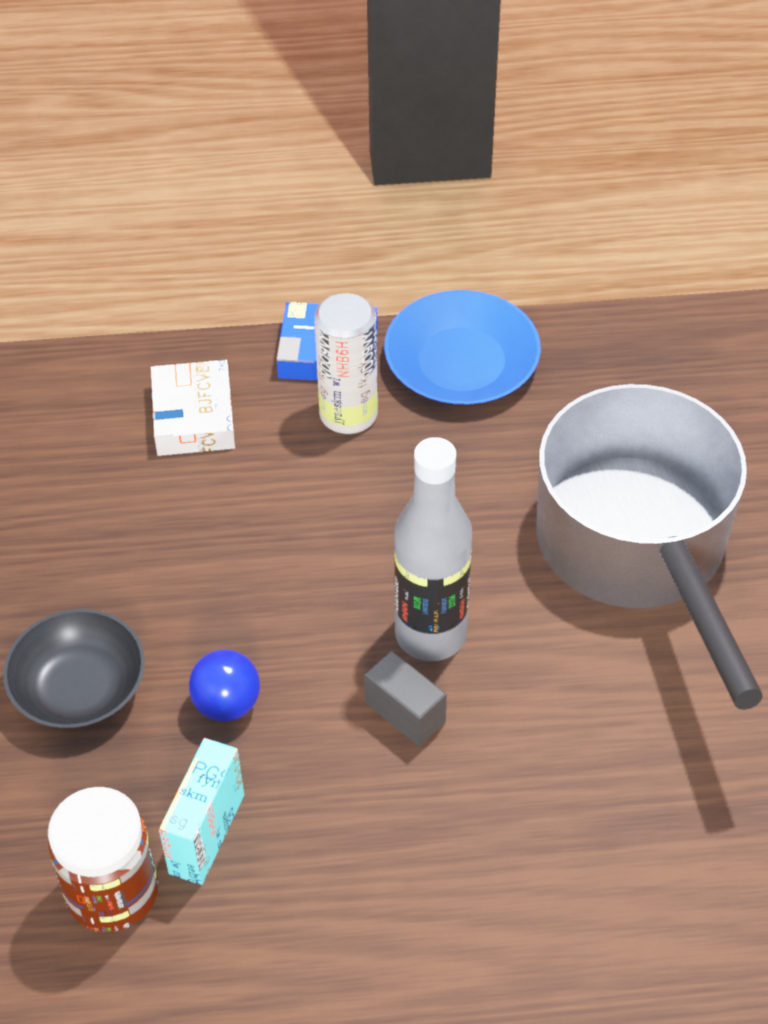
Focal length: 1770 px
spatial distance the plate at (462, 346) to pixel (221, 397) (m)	0.24
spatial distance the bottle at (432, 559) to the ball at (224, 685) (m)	0.19
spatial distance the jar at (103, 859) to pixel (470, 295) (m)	0.70
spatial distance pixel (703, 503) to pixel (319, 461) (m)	0.34
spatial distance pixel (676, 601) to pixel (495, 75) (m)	1.45
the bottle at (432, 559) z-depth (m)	1.35
